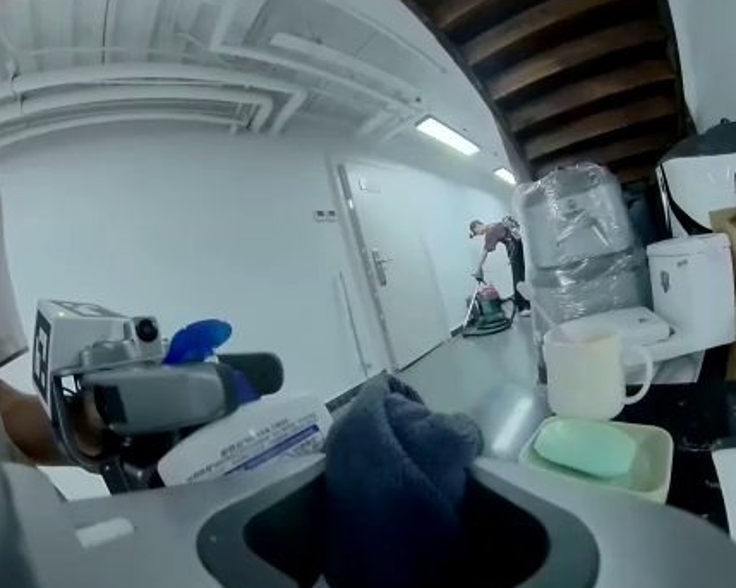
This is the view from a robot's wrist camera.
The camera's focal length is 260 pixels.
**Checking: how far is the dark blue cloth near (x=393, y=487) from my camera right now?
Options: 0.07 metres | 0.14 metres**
0.07 metres

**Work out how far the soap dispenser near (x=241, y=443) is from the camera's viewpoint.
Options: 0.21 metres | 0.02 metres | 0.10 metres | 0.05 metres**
0.10 metres

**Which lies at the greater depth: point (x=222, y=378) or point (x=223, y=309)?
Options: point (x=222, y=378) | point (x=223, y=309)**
point (x=223, y=309)

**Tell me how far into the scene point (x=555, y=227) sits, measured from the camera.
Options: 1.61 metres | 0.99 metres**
0.99 metres

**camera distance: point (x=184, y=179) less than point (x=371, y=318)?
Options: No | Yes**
Yes

